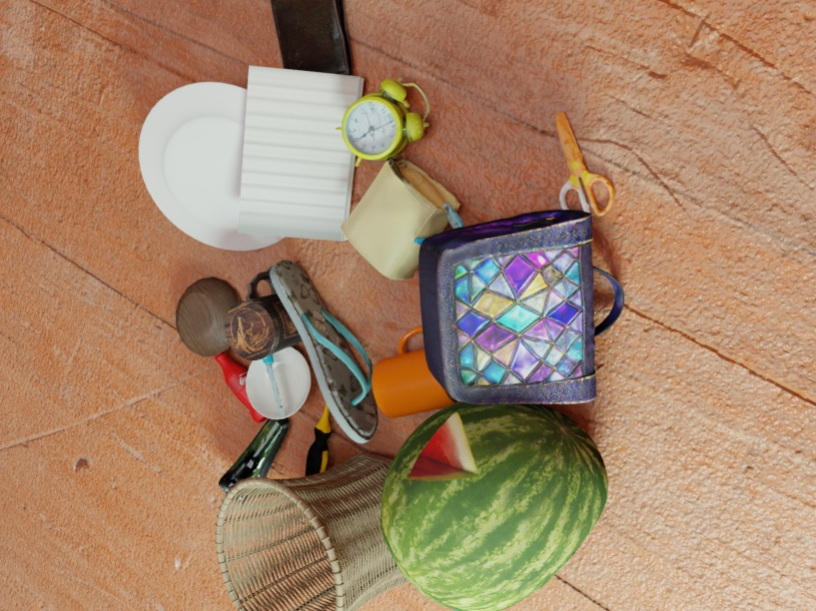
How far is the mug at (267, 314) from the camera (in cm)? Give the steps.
Edge pixels: (259, 273), (292, 346)
Real size ≈ 10.9 cm
Size in the image = sqrt((292 - 259)^2 + (346 - 273)^2) = 80 px
Focal length ≈ 920 px
Distance = focal length * real size / size in the image = 920 * 10.9 / 80 = 125.3 cm
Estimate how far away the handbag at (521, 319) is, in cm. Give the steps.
Edge pixels: (419, 301), (623, 301)
Real size ≈ 22.9 cm
Size in the image = 623 - 419 = 204 px
Distance = focal length * real size / size in the image = 920 * 22.9 / 204 = 103.3 cm
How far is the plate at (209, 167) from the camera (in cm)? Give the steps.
Edge pixels: (187, 84), (228, 250)
Real size ≈ 22.6 cm
Size in the image = sqrt((228 - 187)^2 + (250 - 84)^2) = 171 px
Distance = focal length * real size / size in the image = 920 * 22.6 / 171 = 121.6 cm
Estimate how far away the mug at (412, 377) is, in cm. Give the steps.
Edge pixels: (408, 330), (442, 408)
Real size ≈ 10.7 cm
Size in the image = sqrt((442 - 408)^2 + (408 - 330)^2) = 85 px
Distance = focal length * real size / size in the image = 920 * 10.7 / 85 = 115.8 cm
